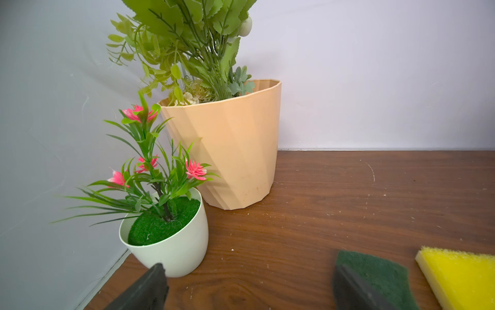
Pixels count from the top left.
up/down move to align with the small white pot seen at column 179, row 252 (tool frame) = 8.2cm down
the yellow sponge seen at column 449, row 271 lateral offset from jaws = 21.0cm to the right
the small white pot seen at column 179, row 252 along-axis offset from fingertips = 7.4cm
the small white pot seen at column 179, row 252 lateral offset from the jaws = 7.7cm to the left
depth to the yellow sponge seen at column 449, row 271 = 17.9cm
